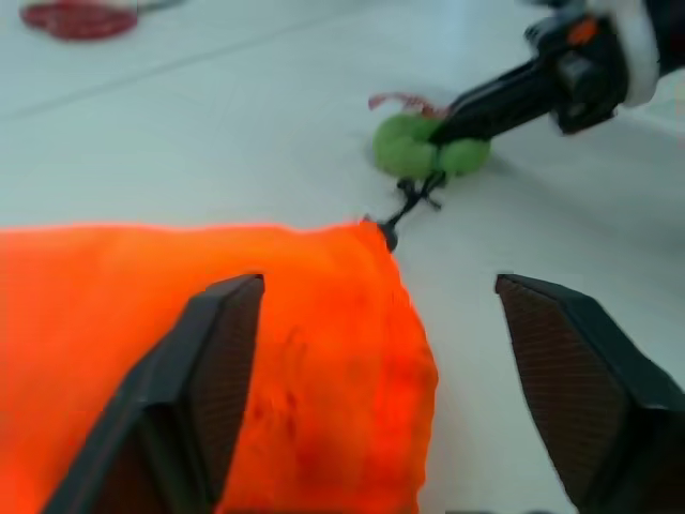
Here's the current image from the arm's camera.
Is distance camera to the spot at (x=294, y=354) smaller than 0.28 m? yes
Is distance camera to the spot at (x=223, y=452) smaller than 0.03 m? no
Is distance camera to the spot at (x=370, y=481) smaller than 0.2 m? yes
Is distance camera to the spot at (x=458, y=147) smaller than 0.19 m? no
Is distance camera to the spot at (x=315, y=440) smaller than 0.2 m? yes
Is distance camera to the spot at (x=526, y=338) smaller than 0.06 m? no
